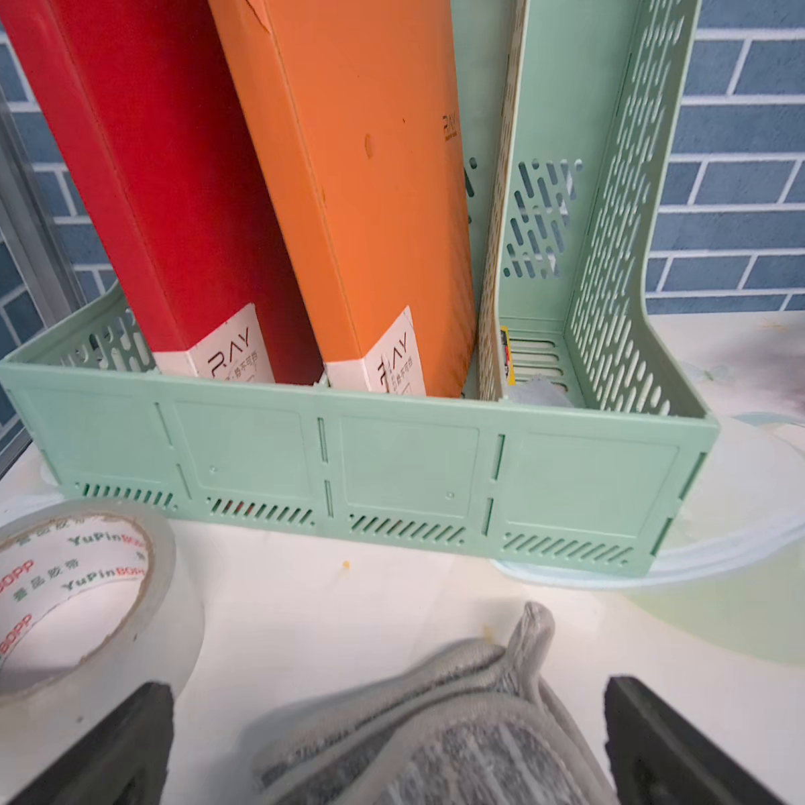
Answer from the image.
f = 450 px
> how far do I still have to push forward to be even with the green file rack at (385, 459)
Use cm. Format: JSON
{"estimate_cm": 11.4}
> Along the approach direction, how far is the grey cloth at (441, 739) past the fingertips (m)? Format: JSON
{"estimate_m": 0.029}
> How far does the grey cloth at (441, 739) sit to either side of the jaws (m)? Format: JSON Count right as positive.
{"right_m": 0.017}
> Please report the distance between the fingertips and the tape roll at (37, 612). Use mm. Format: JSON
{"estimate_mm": 194}
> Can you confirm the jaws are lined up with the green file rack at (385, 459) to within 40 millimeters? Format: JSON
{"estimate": true}
